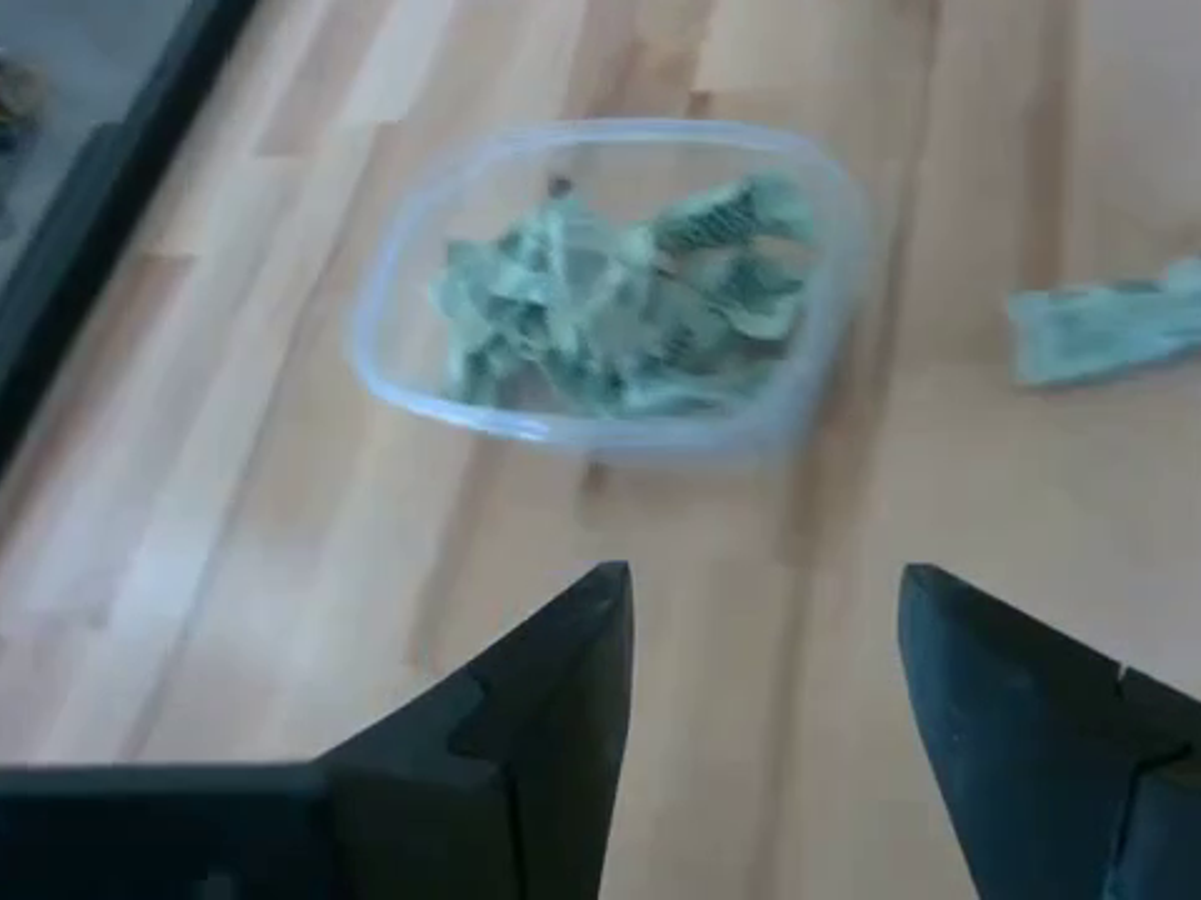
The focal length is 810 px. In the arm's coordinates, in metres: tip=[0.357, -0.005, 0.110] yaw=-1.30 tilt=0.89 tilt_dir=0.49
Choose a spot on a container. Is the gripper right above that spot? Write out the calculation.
Container: at (634, 161)
Going straight down, the gripper lands at: (848, 733)
Gap right in the picture ≈ -0.056 m
Gap up in the picture ≈ 0.200 m
Picture right, in the arm's axes = (cos(yaw), sin(yaw)) = (cos(-1.30), sin(-1.30)) = (0.267, -0.964)
Picture up, in the arm's axes = (-sin(yaw), cos(yaw)) = (0.964, 0.267)
Move = gap right × picture right + gap up × picture up = -0.056 × (0.267, -0.964) + 0.200 × (0.964, 0.267) = (0.178, 0.107) m
New position = tip + move = (0.357, -0.005) + (0.178, 0.107) = (0.535, 0.102) m
Distance to move = √(0.178² + 0.107²) = 0.208 m
Lined up (within 0.02 m)? 0.208 ≥ 0.02, so no
